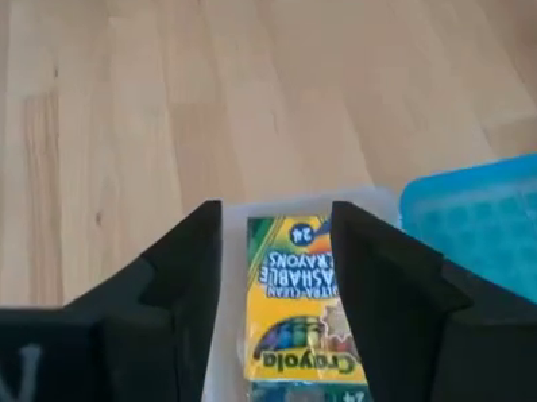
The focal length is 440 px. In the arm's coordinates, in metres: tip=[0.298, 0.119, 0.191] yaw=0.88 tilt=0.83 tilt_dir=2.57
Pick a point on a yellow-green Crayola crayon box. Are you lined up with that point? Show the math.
Yellow-green Crayola crayon box: at (296, 308)
Where the gripper would land if it went straight down: (283, 317)
Offset right in the picture ~ 0.008 m
Offset up in the picture ~ 0.005 m
Picture right, in the arm's axes = (cos(yaw), sin(yaw)) = (cos(0.88), sin(0.88)) = (0.637, 0.771)
Picture up, in the arm's axes = (-sin(yaw), cos(yaw)) = (-0.771, 0.637)
Move = offset right * picture right + offset up * picture up = 0.008 * (0.637, 0.771) + 0.005 * (-0.771, 0.637) = (0.001, 0.009) m
Target = tip + move = (0.298, 0.119) + (0.001, 0.009) = (0.299, 0.128) m
Length of the move = sqrt(0.001**2 + 0.009**2) = 0.009 m
Lined up (within 0.02 m)? 0.009 < 0.02, so yes
